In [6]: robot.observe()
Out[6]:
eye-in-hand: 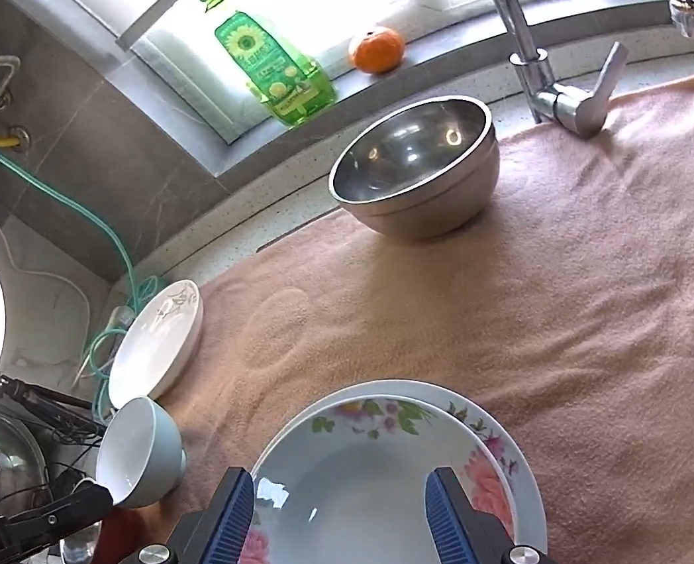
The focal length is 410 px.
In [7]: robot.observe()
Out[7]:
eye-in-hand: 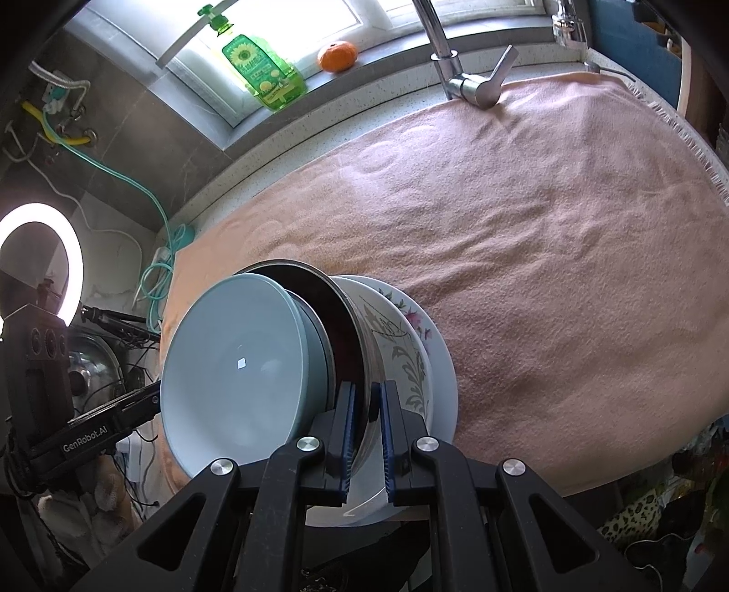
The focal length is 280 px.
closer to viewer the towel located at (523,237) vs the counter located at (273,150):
the towel
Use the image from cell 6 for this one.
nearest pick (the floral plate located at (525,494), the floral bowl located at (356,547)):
the floral plate
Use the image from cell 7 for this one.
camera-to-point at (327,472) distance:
2.7 inches
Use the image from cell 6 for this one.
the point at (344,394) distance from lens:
10.0 inches
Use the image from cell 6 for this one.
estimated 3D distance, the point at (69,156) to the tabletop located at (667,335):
29.4 inches
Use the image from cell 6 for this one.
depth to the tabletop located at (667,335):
7.4 inches
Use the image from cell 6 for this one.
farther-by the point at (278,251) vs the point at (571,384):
9.8 inches
